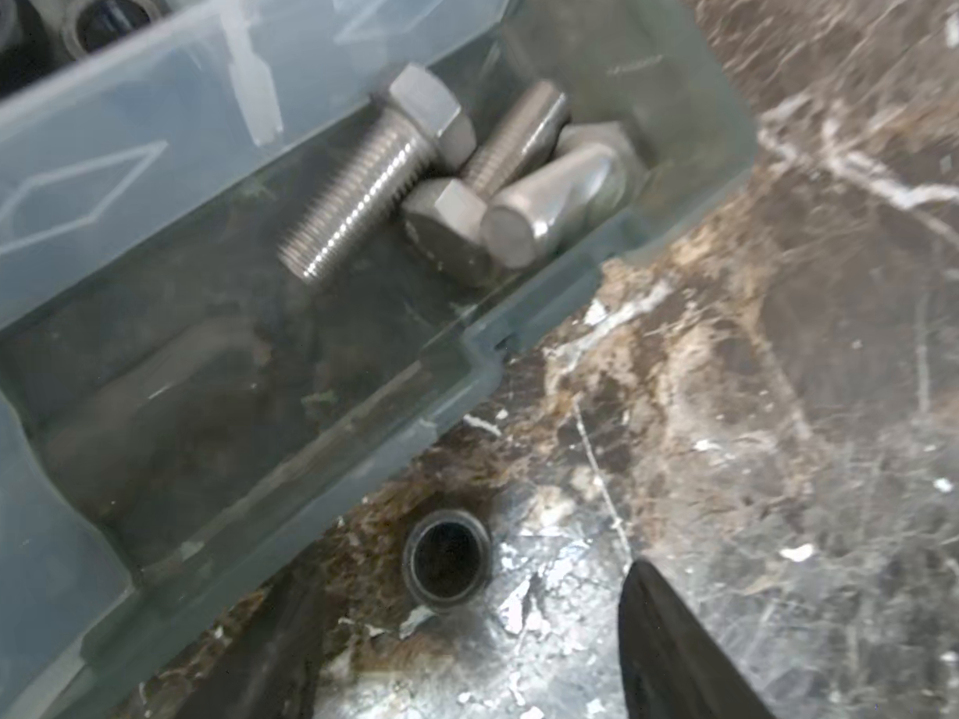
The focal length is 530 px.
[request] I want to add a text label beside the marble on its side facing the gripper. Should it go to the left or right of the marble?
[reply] Left
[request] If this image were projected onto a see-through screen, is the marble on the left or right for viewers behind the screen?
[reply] Left
